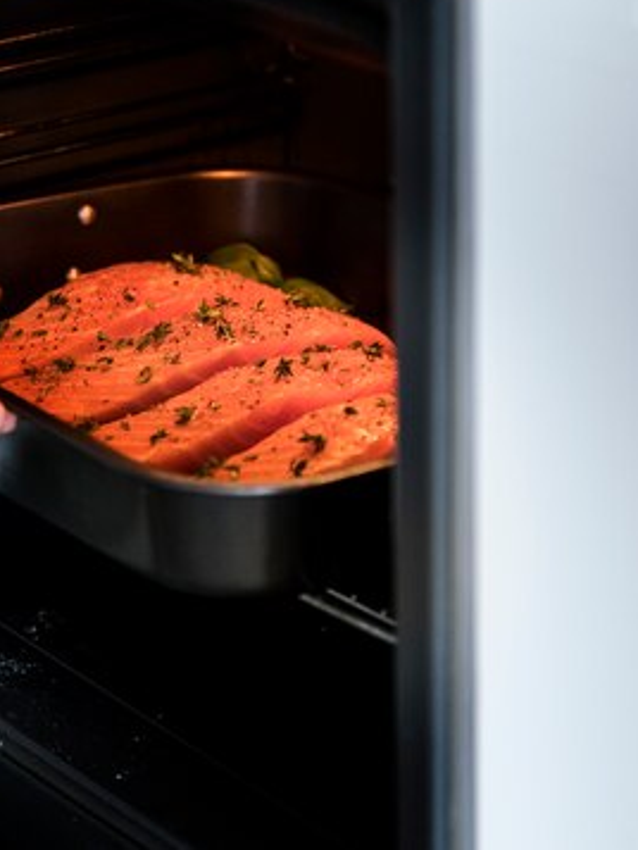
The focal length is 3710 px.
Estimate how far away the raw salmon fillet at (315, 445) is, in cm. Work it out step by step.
Edge pixels: (208, 473), (398, 421)
True size: about 8.1 cm
Apparent size = sqrt((398 - 208)^2 + (473 - 421)^2) = 197 px
Depth = focal length * true size / apparent size = 3710 * 8.1 / 197 = 152.5 cm
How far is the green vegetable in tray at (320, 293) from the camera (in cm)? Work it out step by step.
Edge pixels: (282, 282), (351, 309)
True size: about 3.5 cm
Apparent size = sqrt((351 - 282)^2 + (309 - 282)^2) = 74 px
Depth = focal length * true size / apparent size = 3710 * 3.5 / 74 = 175.5 cm
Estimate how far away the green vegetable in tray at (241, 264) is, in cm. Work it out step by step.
Edge pixels: (209, 253), (283, 280)
True size: about 3.8 cm
Apparent size = sqrt((283 - 209)^2 + (280 - 253)^2) = 79 px
Depth = focal length * true size / apparent size = 3710 * 3.8 / 79 = 178.5 cm
